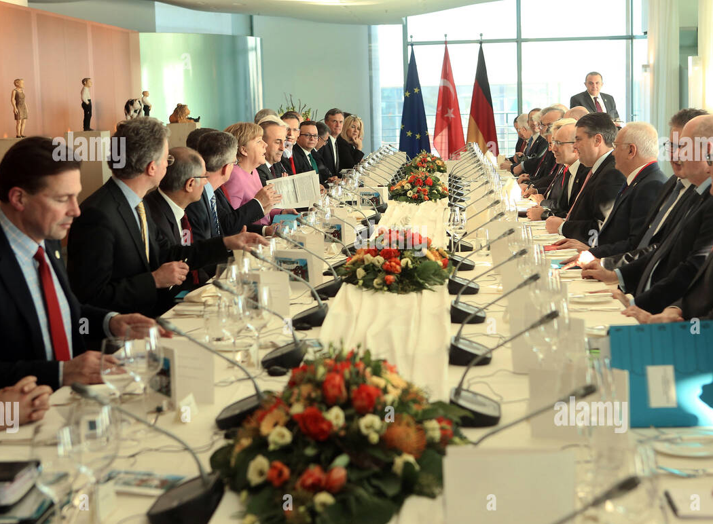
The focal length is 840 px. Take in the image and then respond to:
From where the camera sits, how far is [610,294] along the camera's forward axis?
3.34 m

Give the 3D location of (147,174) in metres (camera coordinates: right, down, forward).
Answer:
(-0.87, -0.37, 3.58)

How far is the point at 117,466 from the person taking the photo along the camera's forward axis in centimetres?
177

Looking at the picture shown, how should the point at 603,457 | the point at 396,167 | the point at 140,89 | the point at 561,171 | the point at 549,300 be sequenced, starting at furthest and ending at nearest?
the point at 140,89
the point at 396,167
the point at 561,171
the point at 549,300
the point at 603,457

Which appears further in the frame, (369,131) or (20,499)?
(369,131)

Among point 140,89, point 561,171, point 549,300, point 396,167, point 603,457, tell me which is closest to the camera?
point 603,457

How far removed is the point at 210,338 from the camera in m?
2.58

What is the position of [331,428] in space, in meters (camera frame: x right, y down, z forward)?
(-0.04, 0.29, 1.49)

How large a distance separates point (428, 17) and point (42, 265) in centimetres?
1520

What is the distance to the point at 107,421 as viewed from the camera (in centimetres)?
153

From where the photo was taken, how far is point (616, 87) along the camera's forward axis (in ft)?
53.9

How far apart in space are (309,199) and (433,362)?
11.0ft

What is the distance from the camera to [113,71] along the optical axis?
14063 mm

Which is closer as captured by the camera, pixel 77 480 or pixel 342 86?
pixel 77 480

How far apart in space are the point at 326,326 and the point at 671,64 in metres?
12.3

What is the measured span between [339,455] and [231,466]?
10.0 inches

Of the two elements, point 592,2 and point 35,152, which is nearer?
point 35,152

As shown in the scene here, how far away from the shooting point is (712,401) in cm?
190

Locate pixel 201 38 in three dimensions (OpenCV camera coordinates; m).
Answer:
(-2.75, -3.98, 15.16)

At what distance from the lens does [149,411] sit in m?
2.09

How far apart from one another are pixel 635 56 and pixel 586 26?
43.6 inches

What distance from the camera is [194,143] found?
508cm

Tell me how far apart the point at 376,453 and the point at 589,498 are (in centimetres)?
37
